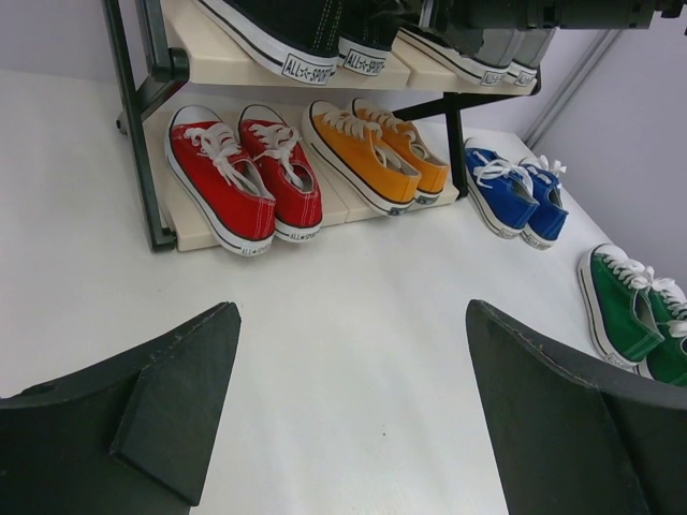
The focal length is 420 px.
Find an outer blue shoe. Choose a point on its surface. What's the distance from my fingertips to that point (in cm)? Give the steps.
Where the fingertips would meet: pixel (351, 312), depth ≈ 14.9 cm
Outer blue shoe: pixel (499, 185), depth ≈ 72.0 cm
Ahead = object depth − fingertip depth = 72.0 − 14.9 = 57.1 cm
Right of the fingertips ≈ 25.9 cm
Down from the fingertips ≈ -14.5 cm
Total distance = √(ahead² + right² + down²) = √(57.1² + 25.9² + (-14.5)²) = 64.4 cm
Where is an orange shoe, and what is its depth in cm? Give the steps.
Pixel: (349, 144)
Opposite edges: (341, 174), (381, 134)
Apparent span = √((381 − 341)² + (174 − 134)²) = 57 px
True span ≈ 8.2 cm
Distance = focal length × true span / apparent span = 420 × 8.2 / 57 = 60.4 cm
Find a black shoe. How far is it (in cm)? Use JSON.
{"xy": [290, 37], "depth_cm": 30.3}
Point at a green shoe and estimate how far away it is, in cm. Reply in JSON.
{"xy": [614, 281], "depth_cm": 64.2}
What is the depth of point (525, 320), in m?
0.593
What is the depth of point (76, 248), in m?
0.436
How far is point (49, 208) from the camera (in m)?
0.457
